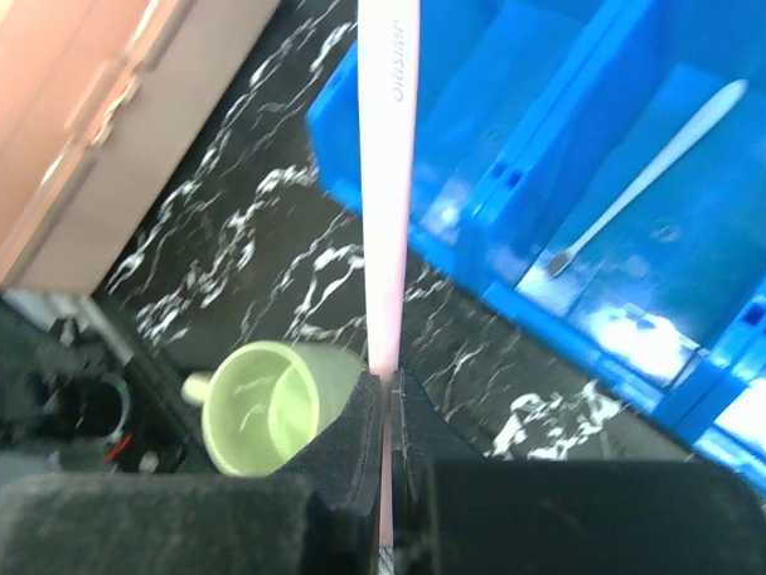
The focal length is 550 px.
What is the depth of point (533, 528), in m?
0.032
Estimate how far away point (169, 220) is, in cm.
57.6
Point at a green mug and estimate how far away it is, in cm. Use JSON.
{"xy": [272, 397], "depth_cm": 44.0}
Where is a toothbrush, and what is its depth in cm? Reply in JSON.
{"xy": [725, 100], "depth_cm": 37.5}
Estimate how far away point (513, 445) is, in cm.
39.9
